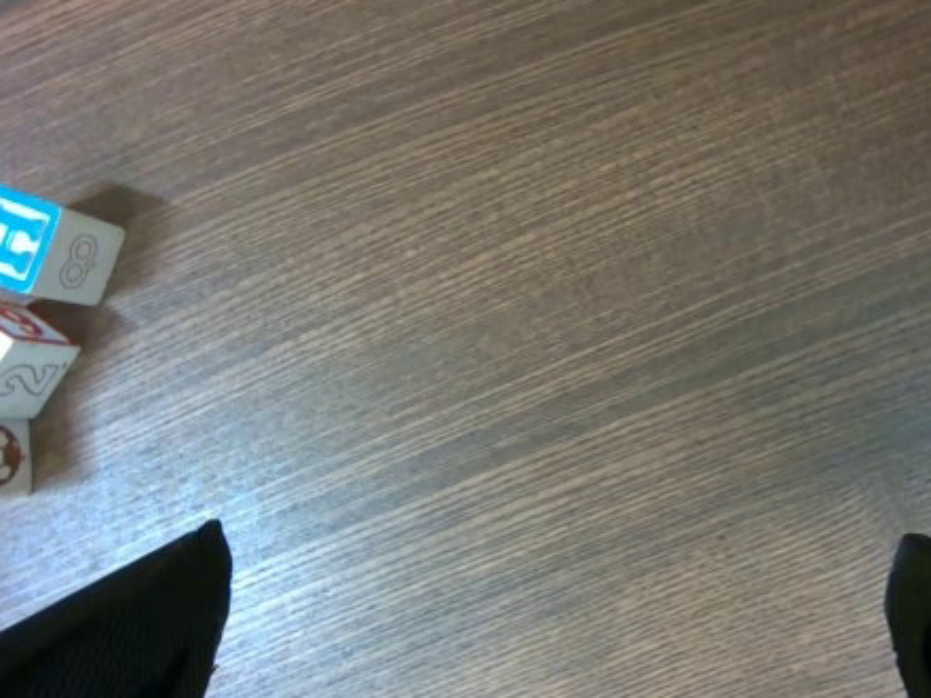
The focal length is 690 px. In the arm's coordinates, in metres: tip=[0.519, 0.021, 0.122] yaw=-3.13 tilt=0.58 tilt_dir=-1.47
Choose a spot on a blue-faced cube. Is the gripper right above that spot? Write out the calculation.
Blue-faced cube: pixel (17, 239)
Where the gripper would land: (583, 482)
Error right in the picture ≈ -0.179 m
Error up in the picture ≈ 0.075 m
Picture right, in the arm's axes = (cos(yaw), sin(yaw)) = (cos(-3.13), sin(-3.13)) = (-1.000, -0.012)
Picture up, in the arm's axes = (-sin(yaw), cos(yaw)) = (0.012, -1.000)
Move = error right × picture right + error up × picture up = -0.179 × (-1.000, -0.012) + 0.075 × (0.012, -1.000) = (0.180, -0.073) m
Target = tip + move = (0.519, 0.021) + (0.180, -0.073) = (0.699, -0.052) m
Distance to move = √(0.180² + (-0.073)²) = 0.194 m
Lined up (within 0.02 m)? 0.194 ≥ 0.02, so no
